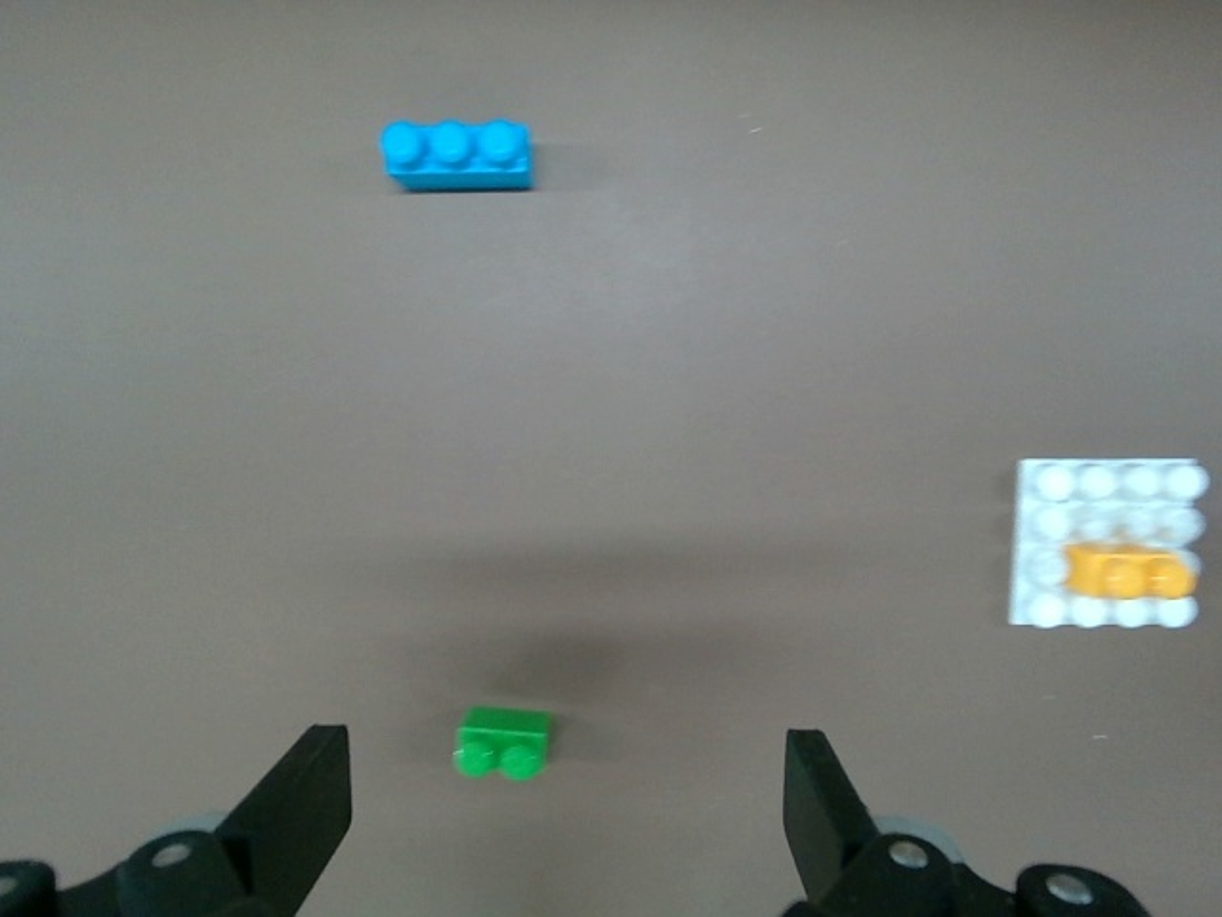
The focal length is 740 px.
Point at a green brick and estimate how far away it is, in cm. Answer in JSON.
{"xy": [503, 738], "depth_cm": 53.5}
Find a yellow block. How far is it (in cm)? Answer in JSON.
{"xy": [1129, 574], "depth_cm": 51.2}
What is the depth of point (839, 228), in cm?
53.0
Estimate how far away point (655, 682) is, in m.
0.573
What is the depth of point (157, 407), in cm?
54.5
